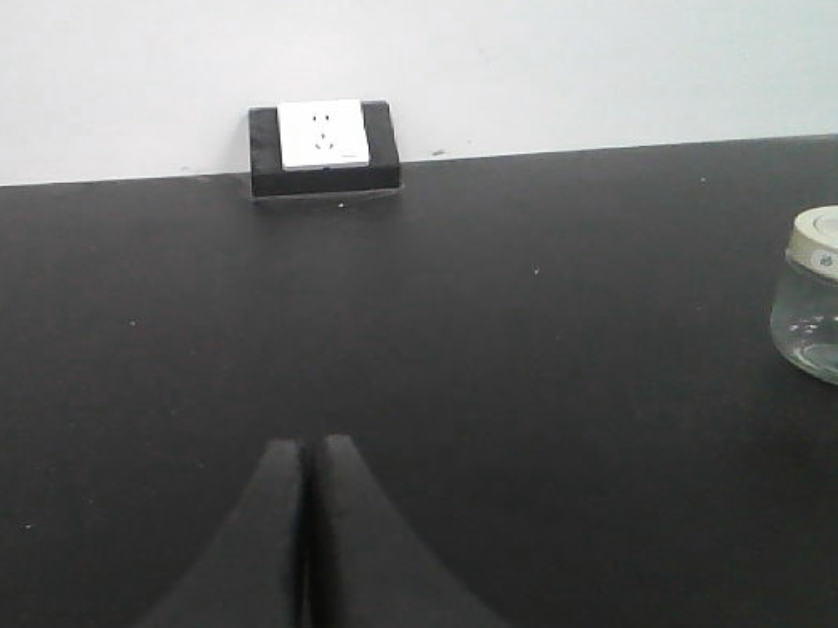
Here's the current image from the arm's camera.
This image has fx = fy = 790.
the glassware lateral displacement from the gripper axis (centimeters; positive means right) = 26.6
remaining fingertip advance to the glassware (centimeters) = 28.1
